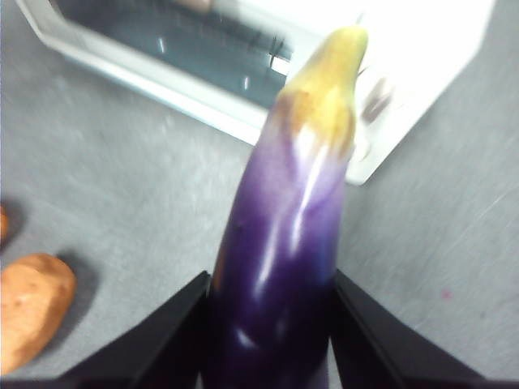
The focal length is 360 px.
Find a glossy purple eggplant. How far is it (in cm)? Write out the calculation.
Pixel: (280, 244)
Edges: (233, 201), (339, 216)
Span in the image = √((339 - 233)² + (216 - 201)²) = 107 px
Actual span ≈ 2.8 cm
Distance = focal length × actual span / span in the image = 360 × 2.8 / 107 = 9.4 cm
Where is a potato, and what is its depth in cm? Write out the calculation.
Pixel: (28, 308)
Edges: (38, 253), (38, 354)
Span in the image = 354 - 253 = 101 px
Actual span ≈ 7.6 cm
Distance = focal length × actual span / span in the image = 360 × 7.6 / 101 = 27.1 cm
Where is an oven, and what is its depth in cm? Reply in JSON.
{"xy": [405, 73], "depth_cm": 21.9}
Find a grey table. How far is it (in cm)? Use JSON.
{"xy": [122, 162], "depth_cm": 36.3}
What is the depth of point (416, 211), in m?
0.377
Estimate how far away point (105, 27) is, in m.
0.361
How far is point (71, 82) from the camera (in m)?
0.390
